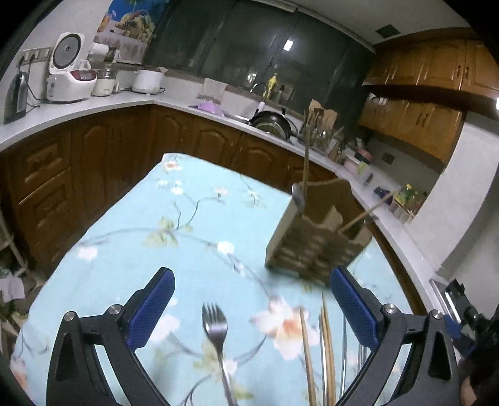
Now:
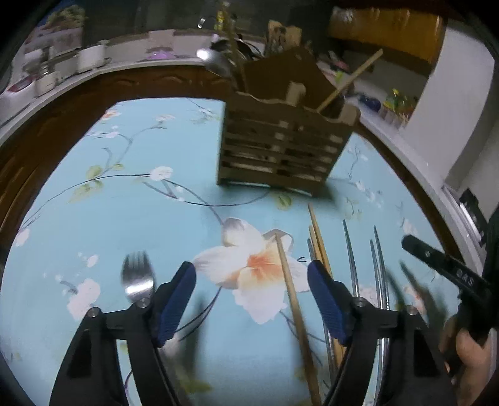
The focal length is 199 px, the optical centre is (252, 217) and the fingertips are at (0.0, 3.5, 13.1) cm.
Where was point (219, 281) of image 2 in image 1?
[264, 332]
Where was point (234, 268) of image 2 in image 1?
[274, 326]
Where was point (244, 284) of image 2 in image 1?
[279, 336]
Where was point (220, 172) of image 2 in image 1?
[271, 260]
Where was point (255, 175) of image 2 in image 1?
[292, 266]
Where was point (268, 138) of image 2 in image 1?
[308, 246]
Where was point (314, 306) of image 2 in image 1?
[318, 356]
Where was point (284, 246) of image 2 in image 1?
[304, 317]
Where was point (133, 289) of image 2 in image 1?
[214, 329]
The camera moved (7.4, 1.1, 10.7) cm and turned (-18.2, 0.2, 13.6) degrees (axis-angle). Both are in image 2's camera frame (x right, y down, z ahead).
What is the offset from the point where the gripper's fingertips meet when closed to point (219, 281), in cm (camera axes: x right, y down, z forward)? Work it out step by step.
In image 1: (264, 332)
Lens distortion: too large to triangulate
Depth by eye ≈ 17.1 cm
Right of the camera ≈ -3.0 cm
Down from the camera ≈ 5.7 cm
From the fingertips = (right, down, depth) − fingertips = (-3.0, 5.7, 17.1) − (0.0, 3.5, 13.1) = (-3.0, 2.2, 4.0) cm
Would the fingertips close on that exact spot? no
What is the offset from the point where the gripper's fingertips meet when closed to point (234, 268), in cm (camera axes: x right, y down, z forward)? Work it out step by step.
In image 1: (274, 326)
Lens distortion: too large to triangulate
Depth by eye ≈ 18.3 cm
Right of the camera = (x − centre x) × depth / focal length = (234 − 252) × 18.3 / 199 = -1.7 cm
Down from the camera = (y − centre y) × depth / focal length = (268 − 217) × 18.3 / 199 = 4.7 cm
From the fingertips = (right, down, depth) − fingertips = (-1.7, 4.7, 18.3) − (0.0, 3.5, 13.1) = (-1.7, 1.2, 5.2) cm
Would the fingertips close on that exact spot? no
